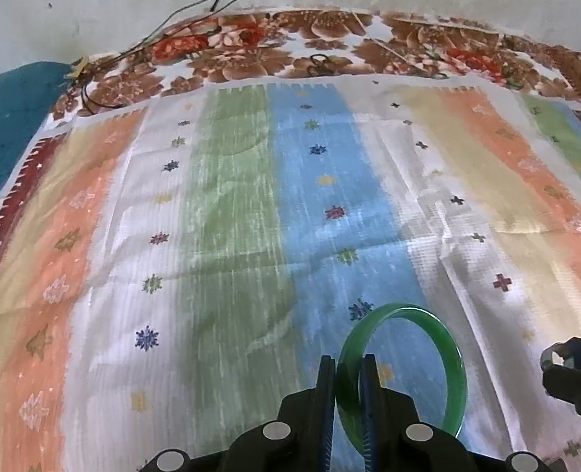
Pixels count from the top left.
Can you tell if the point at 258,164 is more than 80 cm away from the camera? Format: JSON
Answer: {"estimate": false}
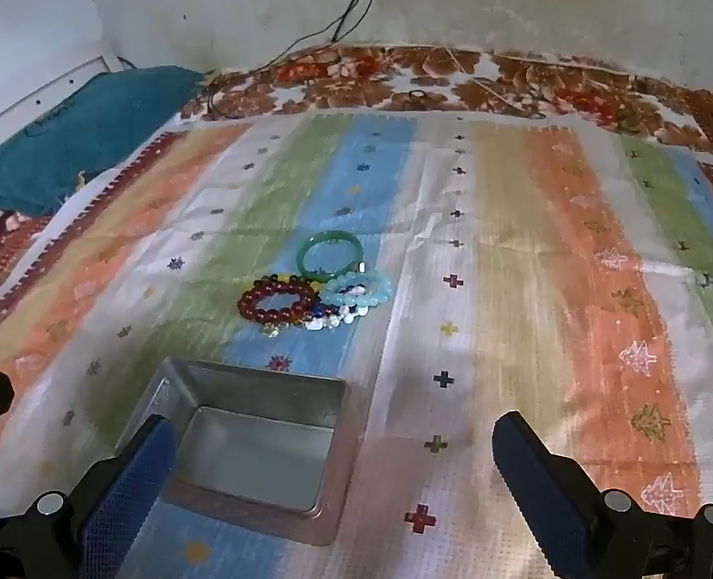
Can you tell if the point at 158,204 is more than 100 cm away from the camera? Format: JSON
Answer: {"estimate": false}
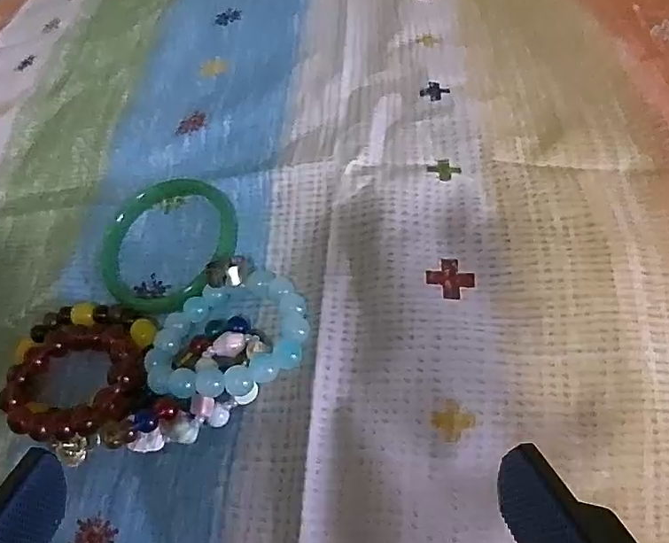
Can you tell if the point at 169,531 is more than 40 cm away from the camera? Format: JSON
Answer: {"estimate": false}
